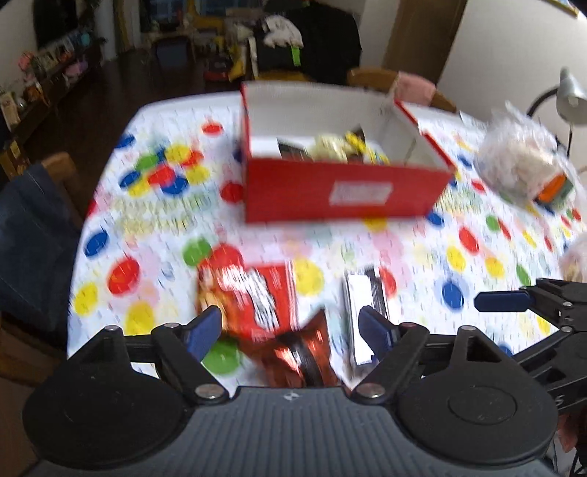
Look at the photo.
From the viewpoint of this photo, the spot at pixel (147, 207) is 14 inches away.
Checking the spot at pixel (467, 65) against the spot at pixel (266, 350), the farther from the camera turns out to be the spot at pixel (467, 65).
The camera sees the spot at pixel (365, 356) at a depth of 10 inches.
Between the spot at pixel (187, 380) and the spot at pixel (257, 233), the one that comes first in depth is the spot at pixel (187, 380).
The distance between the camera and the spot at pixel (519, 324) comes out to 12 inches.
